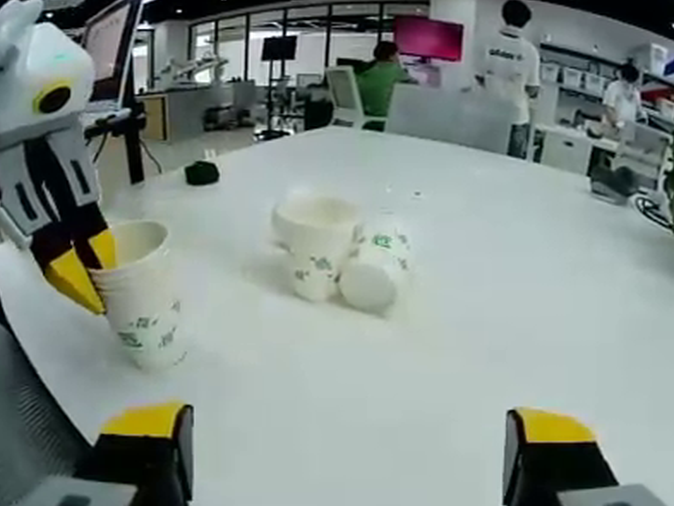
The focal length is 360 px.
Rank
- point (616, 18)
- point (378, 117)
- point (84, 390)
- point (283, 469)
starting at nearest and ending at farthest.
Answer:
1. point (283, 469)
2. point (84, 390)
3. point (378, 117)
4. point (616, 18)

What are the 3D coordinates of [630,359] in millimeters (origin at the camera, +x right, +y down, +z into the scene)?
(292, 111, 263)

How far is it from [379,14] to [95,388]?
5.668 metres

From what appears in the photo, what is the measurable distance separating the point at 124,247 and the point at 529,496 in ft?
0.942

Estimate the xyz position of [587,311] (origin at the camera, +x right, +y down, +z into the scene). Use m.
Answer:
(0.284, 0.070, 0.338)

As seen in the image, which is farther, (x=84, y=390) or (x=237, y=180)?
(x=237, y=180)

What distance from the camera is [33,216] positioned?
168mm

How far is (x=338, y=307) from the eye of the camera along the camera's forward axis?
344mm

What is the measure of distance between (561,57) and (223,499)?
17.146ft

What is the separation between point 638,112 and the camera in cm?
264.7

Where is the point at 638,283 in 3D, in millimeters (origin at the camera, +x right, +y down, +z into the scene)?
(433, 50, 387)

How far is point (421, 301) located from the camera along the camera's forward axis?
1.176ft

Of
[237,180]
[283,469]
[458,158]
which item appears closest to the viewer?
[283,469]

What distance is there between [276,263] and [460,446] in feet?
0.918

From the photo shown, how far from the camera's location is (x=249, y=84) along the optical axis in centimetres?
493.6

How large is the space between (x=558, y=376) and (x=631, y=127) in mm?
2826

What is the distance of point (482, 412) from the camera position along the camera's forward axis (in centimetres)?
23.2

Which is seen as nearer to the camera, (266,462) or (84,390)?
(266,462)

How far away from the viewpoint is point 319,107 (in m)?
3.975

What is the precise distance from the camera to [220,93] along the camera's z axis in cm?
489.3

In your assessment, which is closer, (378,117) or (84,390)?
(84,390)

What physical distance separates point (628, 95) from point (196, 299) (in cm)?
419.4

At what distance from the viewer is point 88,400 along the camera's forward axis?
0.212 m
